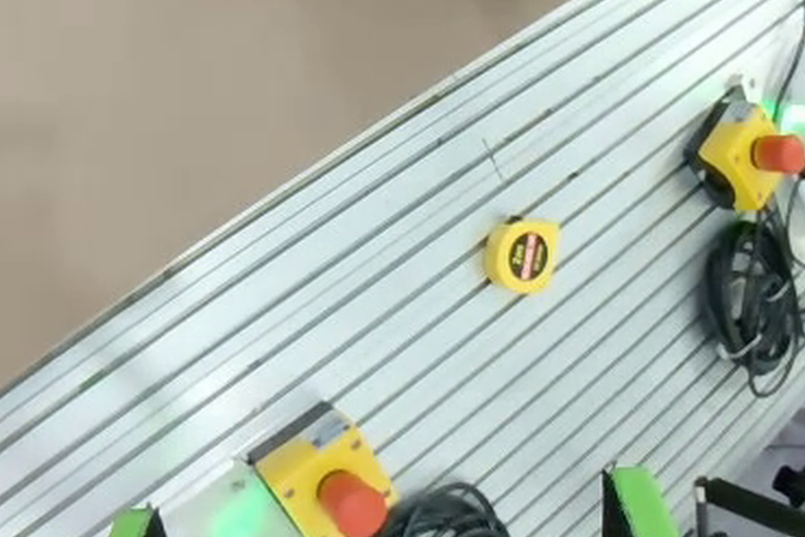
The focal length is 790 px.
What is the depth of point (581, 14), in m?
0.633
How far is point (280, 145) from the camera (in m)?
0.395
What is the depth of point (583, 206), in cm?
66.9
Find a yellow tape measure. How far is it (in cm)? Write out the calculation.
Position in the image: (522, 252)
Opposite edges: (521, 219), (521, 293)
Size in pixels = 293 - 219 = 74 px
Real size: about 5.9 cm
Distance from the camera = focal length * real size / size in pixels = 790 * 5.9 / 74 = 63.0 cm
